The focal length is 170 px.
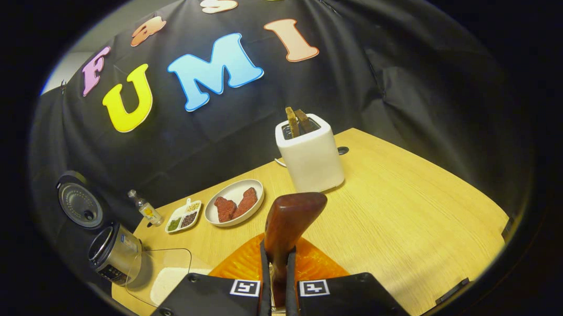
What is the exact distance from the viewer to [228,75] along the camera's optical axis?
0.591m

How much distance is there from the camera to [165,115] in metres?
0.591

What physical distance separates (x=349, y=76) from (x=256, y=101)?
0.439 meters

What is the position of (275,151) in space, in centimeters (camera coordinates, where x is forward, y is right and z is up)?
(73.8, -2.5, 3.0)

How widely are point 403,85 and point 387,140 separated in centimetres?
30.4

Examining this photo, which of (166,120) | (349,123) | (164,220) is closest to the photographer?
(164,220)

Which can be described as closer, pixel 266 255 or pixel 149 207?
pixel 266 255

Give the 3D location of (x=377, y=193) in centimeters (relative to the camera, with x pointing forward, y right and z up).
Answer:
(30.1, 19.9, -8.2)

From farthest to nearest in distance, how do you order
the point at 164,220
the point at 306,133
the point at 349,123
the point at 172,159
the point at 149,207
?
the point at 349,123 > the point at 172,159 > the point at 164,220 > the point at 149,207 > the point at 306,133

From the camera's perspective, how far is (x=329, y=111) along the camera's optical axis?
715 millimetres

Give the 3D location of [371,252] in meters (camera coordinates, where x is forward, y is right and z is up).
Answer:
(0.191, 0.140, -0.164)

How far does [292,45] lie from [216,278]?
828 millimetres

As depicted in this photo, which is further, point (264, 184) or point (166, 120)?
point (166, 120)

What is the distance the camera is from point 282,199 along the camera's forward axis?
0.291ft

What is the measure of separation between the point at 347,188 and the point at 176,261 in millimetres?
495

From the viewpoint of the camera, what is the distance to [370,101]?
0.650 metres

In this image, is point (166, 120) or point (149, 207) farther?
point (166, 120)

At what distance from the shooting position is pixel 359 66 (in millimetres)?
587

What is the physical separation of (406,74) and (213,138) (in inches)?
34.38

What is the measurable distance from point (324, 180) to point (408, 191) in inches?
7.45

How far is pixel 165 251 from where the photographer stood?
0.347m

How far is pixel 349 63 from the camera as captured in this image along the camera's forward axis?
1.968 feet

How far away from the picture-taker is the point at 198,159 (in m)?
0.686
